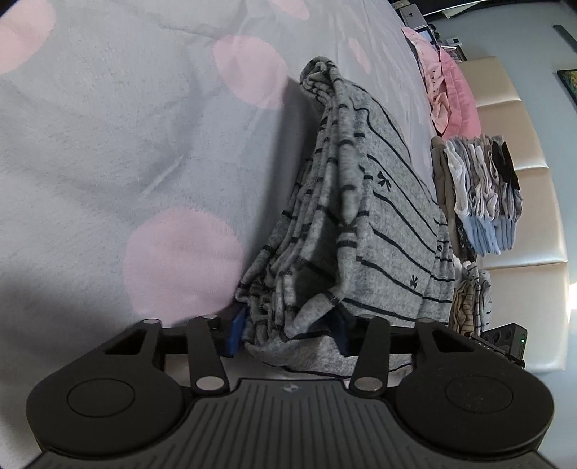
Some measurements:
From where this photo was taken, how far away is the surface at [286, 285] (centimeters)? Approximately 12.0 centimeters.
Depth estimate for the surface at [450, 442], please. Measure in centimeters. That's 3.6 centimeters.
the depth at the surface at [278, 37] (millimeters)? About 185 millimeters from the camera.
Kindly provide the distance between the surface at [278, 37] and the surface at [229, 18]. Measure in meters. Around 0.053 meters.
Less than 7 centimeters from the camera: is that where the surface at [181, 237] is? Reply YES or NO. NO
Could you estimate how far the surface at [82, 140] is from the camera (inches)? 3.3 inches from the camera.
